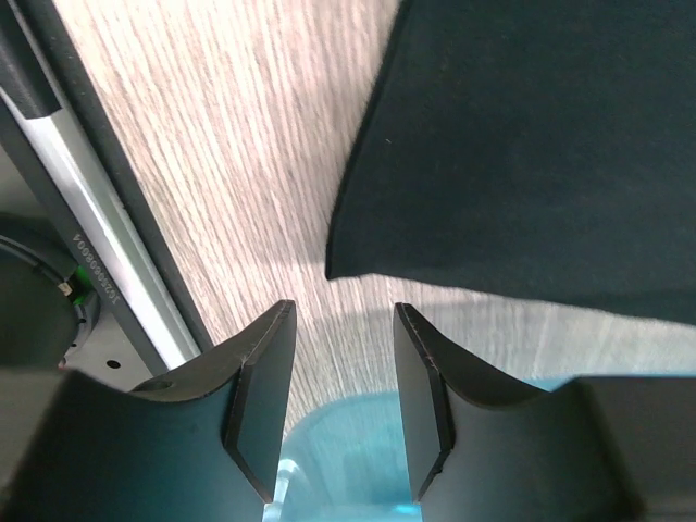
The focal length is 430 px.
1. Camera distance of the spot at pixel (276,76)?
A) 12.4 centimeters
B) 1.7 centimeters
C) 6.3 centimeters
D) 3.2 centimeters
A) 12.4 centimeters
2. which of the spot at pixel (216,209) and the spot at pixel (289,41) does the camera see from farther away
A) the spot at pixel (216,209)
B) the spot at pixel (289,41)
A) the spot at pixel (216,209)
3. What's the distance between the spot at pixel (216,209) and the spot at pixel (45,51)?
A) 23.4 centimeters
B) 6.6 centimeters
C) 12.5 centimeters
D) 44.1 centimeters
B) 6.6 centimeters
4. Let me know the depth of the spot at pixel (185,383).
A) 7.6 centimeters
B) 14.5 centimeters
A) 7.6 centimeters
5. Which one's further back, the spot at pixel (450,452) or the spot at pixel (45,51)?
A) the spot at pixel (45,51)
B) the spot at pixel (450,452)
A) the spot at pixel (45,51)
6. Depth estimate for the spot at pixel (8,334), please.
A) 25.8 centimeters
B) 13.0 centimeters
B) 13.0 centimeters
